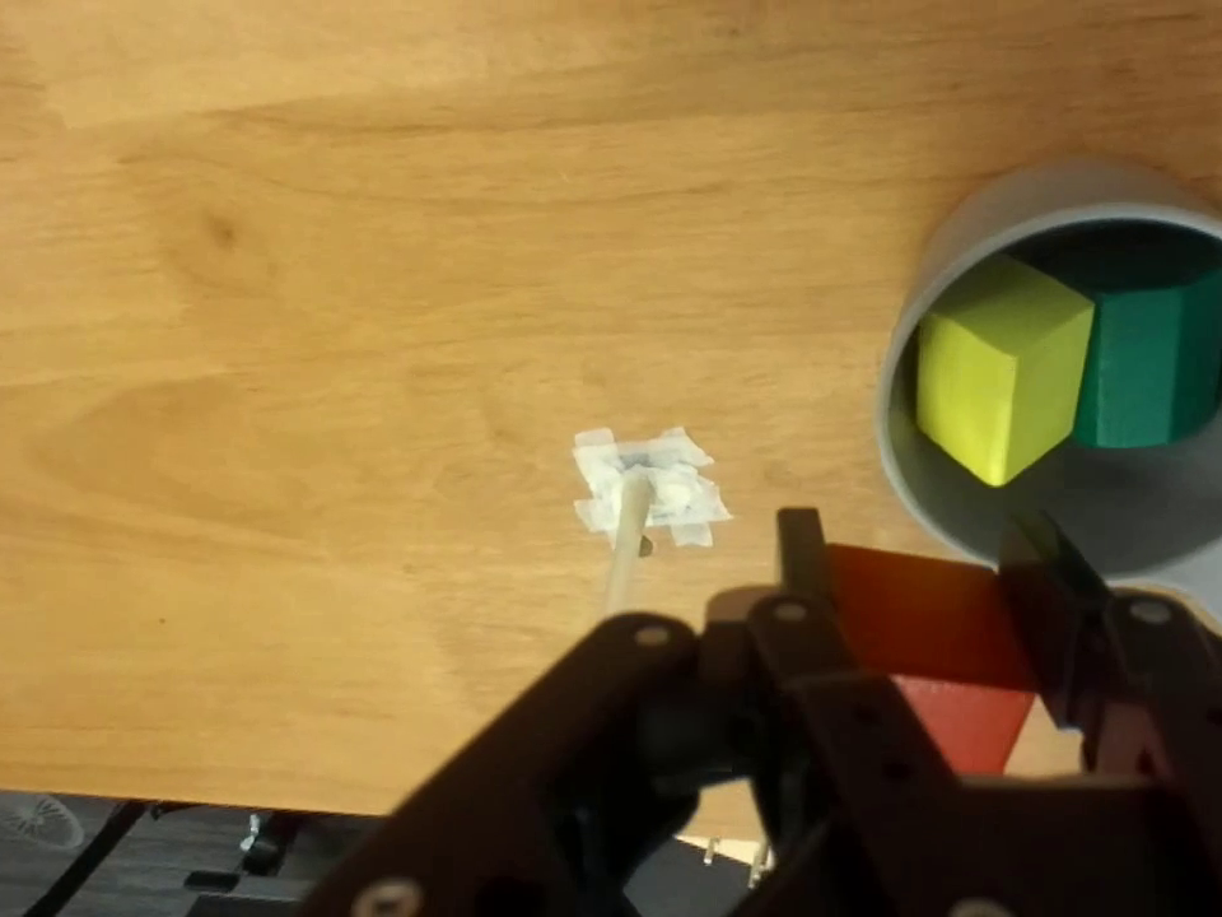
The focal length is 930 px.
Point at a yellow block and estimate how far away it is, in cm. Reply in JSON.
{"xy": [1007, 322], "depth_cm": 18.9}
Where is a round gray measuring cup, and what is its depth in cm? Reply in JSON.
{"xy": [1165, 511], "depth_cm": 21.2}
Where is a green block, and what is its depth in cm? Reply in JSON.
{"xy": [1153, 271], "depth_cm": 19.5}
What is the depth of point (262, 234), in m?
0.264
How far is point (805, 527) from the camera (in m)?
0.156
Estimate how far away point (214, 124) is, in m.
0.248
